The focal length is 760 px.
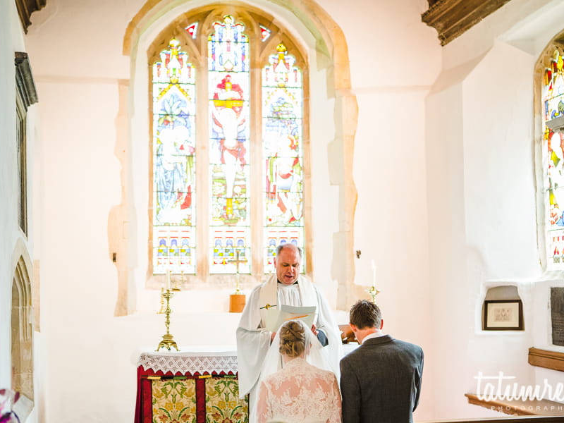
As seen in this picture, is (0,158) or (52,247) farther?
(52,247)

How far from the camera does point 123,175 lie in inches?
333

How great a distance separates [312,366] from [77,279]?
4.79 metres

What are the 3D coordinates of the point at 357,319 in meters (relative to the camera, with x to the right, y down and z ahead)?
(0.41, 0.58, 4.12)

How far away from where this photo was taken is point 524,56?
826 centimetres

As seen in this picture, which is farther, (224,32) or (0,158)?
(224,32)

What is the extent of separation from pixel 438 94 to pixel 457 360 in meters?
3.04

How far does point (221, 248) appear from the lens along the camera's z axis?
9.17m

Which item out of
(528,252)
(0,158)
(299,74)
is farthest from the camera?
(299,74)

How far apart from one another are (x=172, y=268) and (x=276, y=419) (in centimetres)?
528

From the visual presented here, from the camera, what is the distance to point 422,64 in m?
9.15

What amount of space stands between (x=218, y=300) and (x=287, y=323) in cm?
471

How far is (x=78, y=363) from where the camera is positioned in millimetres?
8123

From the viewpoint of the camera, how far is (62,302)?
8159mm

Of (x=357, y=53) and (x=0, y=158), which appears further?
(x=357, y=53)

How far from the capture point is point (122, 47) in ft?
28.3

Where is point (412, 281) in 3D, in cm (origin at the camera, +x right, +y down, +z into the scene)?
(153, 82, 892)

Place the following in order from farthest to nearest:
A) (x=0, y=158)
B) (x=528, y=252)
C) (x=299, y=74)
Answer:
(x=299, y=74) > (x=528, y=252) > (x=0, y=158)

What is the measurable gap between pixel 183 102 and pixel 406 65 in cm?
274

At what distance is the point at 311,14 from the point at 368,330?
5867 mm

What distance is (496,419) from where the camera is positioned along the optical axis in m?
4.20

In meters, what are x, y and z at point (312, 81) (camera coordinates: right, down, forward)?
(0.38, -1.63, 9.49)

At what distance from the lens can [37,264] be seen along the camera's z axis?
7.88 meters
